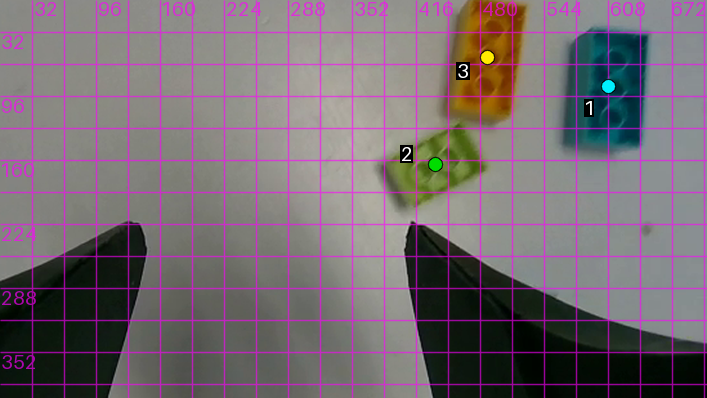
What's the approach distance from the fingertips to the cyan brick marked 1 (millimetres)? 132 mm
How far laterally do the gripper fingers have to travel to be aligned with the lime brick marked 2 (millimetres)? right 81 mm
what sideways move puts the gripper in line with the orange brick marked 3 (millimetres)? right 111 mm
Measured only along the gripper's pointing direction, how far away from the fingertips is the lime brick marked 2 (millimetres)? 97 mm
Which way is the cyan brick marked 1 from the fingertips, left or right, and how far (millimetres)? right 177 mm
